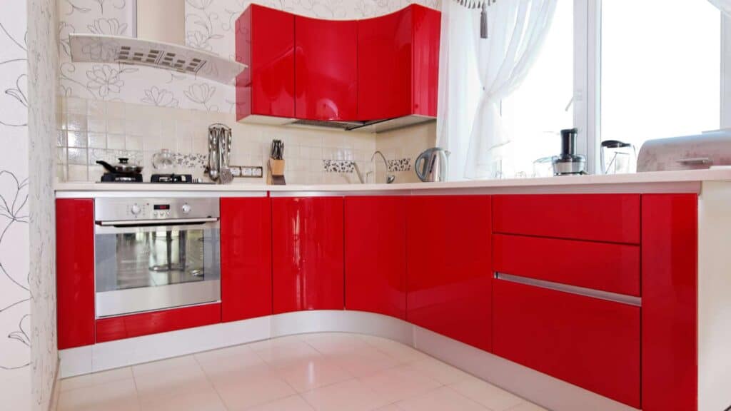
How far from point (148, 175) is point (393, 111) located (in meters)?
1.56

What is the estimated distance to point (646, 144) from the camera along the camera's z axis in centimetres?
154

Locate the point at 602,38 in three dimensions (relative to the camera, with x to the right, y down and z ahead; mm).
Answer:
(1164, -821, 2146)

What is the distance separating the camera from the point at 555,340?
1.55 meters

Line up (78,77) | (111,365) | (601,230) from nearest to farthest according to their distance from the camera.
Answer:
(601,230) → (111,365) → (78,77)

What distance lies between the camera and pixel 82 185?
191cm

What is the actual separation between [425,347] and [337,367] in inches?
18.5

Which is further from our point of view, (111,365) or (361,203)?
(361,203)

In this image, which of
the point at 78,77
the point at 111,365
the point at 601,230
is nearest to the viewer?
the point at 601,230

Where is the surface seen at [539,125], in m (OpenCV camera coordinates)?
(0.95, -0.44, 2.39)

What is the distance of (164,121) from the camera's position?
2.67m

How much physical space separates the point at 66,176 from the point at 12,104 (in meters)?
1.58

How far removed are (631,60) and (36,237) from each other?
2.40m

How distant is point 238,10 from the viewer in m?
2.87

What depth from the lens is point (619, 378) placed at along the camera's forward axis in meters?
1.35

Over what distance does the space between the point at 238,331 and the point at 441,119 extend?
1711mm

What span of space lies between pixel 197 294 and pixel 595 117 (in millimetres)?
2159

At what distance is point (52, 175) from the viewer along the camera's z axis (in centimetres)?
186

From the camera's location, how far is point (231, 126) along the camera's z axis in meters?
2.89

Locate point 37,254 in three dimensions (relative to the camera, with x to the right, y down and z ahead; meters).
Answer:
(-0.88, 0.13, 1.17)

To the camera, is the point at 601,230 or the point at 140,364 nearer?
the point at 601,230

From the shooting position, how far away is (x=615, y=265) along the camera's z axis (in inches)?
53.7

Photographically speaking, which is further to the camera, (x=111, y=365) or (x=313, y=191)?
(x=313, y=191)
